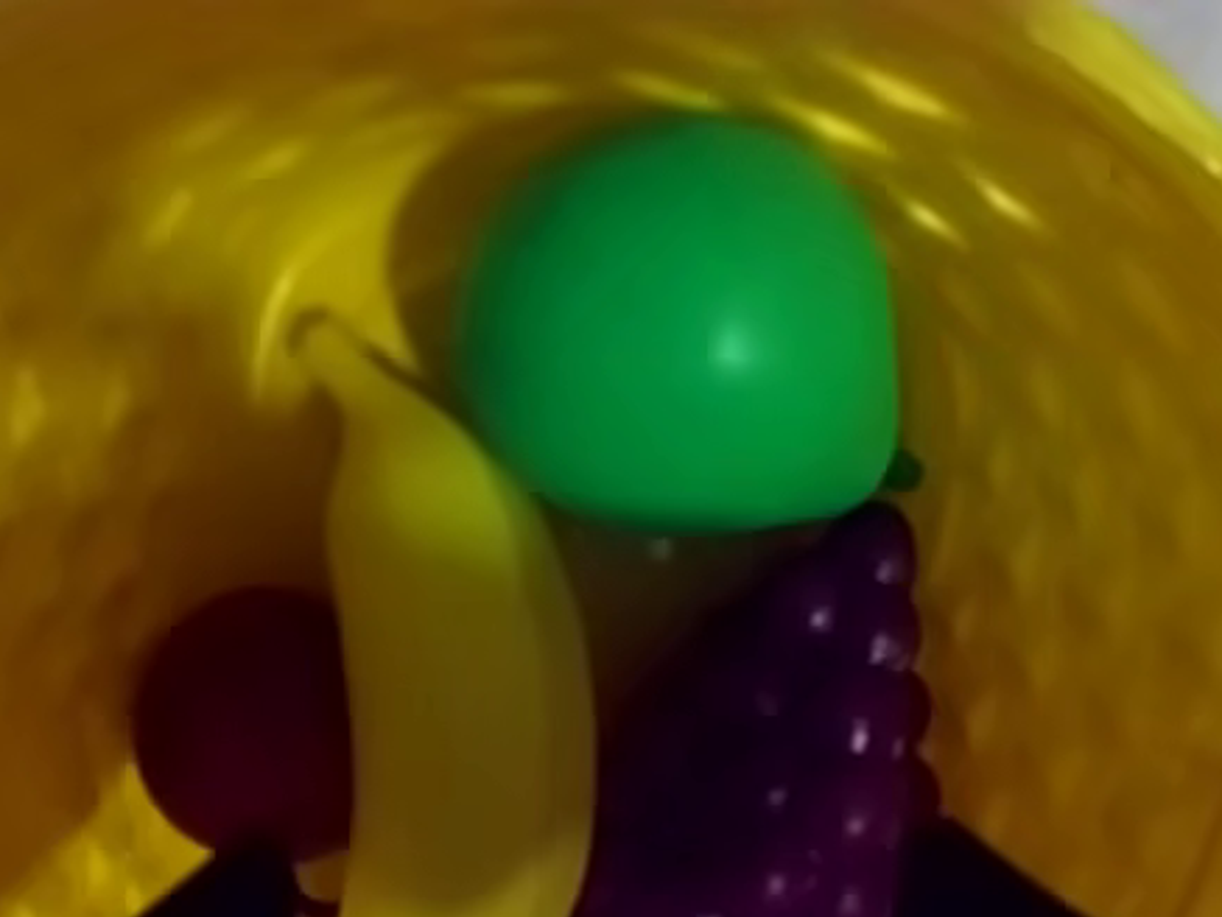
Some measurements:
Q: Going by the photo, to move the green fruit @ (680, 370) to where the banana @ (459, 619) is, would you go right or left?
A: Left.
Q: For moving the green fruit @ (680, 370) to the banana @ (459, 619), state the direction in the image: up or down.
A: Down.
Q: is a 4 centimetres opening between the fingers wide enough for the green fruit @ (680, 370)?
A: No.
